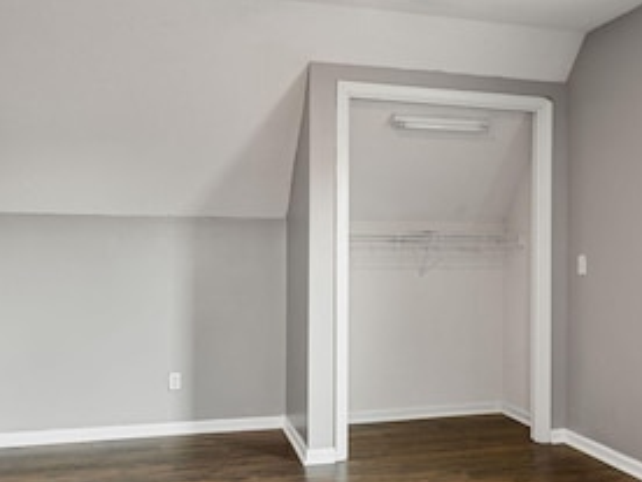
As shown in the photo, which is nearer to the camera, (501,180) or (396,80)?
(396,80)

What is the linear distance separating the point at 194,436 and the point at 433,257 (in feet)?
6.98

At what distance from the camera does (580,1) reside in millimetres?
3619

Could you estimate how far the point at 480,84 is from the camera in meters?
4.23

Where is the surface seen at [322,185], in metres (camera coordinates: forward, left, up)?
(4.00, -0.03, 0.32)

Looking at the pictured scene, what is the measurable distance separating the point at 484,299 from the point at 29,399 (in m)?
3.23

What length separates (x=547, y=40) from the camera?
4.13 metres

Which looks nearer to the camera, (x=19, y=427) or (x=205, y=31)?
(x=205, y=31)

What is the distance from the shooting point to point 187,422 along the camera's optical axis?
15.5ft

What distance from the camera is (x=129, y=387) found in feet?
15.3

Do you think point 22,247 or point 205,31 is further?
point 22,247

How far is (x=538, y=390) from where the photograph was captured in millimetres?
4316

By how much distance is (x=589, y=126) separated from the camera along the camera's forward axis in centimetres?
413

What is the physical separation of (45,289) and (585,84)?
12.1 feet

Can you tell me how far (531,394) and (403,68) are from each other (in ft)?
7.64

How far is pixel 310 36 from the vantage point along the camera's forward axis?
154 inches

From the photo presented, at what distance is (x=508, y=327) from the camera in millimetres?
5121

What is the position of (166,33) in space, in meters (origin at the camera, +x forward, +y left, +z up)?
(3.83, 0.82, 1.12)

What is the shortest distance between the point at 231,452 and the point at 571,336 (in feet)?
7.47

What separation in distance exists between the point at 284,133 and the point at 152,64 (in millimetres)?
892

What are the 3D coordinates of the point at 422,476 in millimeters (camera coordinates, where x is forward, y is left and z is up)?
(3734, -576, -1309)
